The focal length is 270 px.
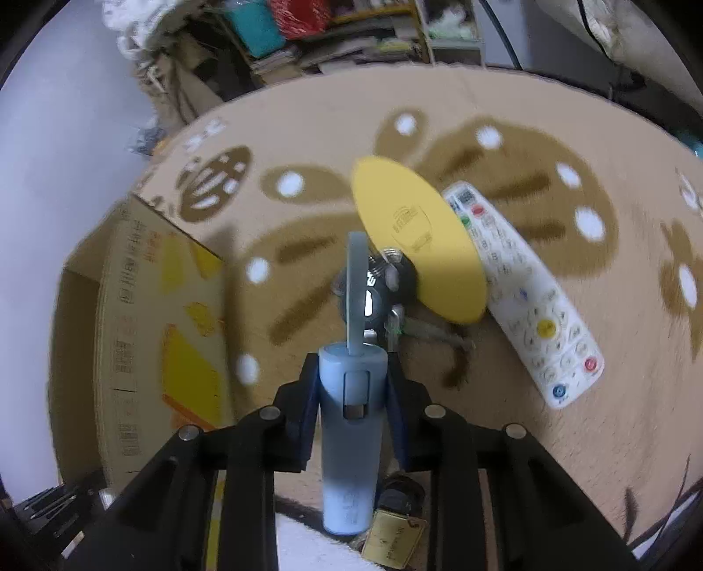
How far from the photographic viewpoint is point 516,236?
130 millimetres

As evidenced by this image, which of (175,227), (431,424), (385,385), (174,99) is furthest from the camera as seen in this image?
(174,99)

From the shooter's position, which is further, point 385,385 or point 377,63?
point 377,63

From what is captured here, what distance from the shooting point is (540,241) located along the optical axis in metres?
0.14

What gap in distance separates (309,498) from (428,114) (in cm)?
32.4

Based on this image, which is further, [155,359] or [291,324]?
[291,324]

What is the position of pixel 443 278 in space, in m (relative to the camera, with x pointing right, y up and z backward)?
(0.052, 0.008, -0.145)

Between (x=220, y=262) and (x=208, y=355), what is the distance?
8.3 cm

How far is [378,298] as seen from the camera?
6.01 inches

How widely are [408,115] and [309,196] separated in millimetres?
127

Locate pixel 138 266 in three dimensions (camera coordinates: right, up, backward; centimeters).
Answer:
(-12.2, 1.4, -12.1)

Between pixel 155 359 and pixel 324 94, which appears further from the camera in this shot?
pixel 324 94

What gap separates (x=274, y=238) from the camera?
0.683 feet

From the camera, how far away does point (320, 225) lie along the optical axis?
19.9cm

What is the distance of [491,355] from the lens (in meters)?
0.13

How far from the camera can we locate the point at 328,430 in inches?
3.81

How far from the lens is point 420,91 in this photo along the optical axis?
0.23 metres

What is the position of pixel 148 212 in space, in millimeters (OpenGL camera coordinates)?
(-130, 51, -134)

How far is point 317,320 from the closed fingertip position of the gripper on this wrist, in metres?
0.05

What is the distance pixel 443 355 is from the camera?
0.14 m

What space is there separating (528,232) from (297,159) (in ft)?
0.68

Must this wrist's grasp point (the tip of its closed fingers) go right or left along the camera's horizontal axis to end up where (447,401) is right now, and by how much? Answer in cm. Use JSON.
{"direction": "right", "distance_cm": 5.2}

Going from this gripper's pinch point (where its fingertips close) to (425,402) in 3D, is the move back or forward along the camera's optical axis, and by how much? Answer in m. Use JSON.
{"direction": "back", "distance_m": 0.047}

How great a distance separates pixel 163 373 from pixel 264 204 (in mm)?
164

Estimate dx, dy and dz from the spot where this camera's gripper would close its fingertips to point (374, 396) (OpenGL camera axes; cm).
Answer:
(0.8, -0.3, 3.4)

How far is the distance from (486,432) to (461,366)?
0.07 m

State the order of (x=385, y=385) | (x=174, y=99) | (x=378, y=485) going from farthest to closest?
1. (x=174, y=99)
2. (x=378, y=485)
3. (x=385, y=385)
